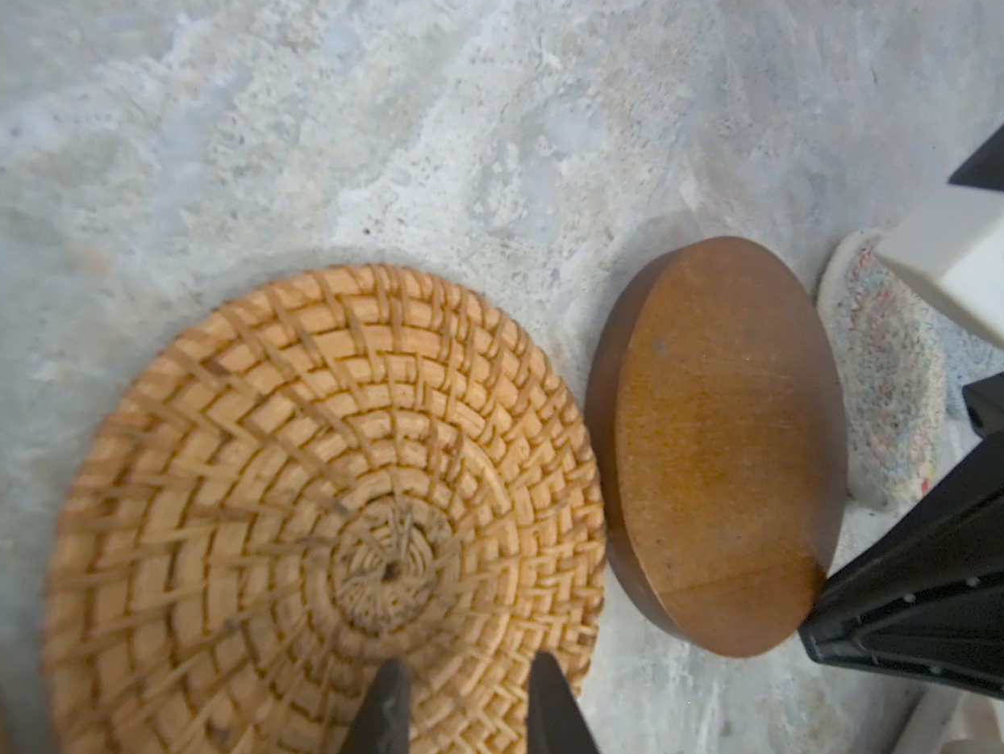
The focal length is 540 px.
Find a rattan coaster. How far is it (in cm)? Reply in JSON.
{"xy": [284, 467], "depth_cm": 9.0}
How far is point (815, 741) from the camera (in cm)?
18.1
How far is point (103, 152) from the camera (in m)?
0.09
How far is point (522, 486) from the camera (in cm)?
11.6
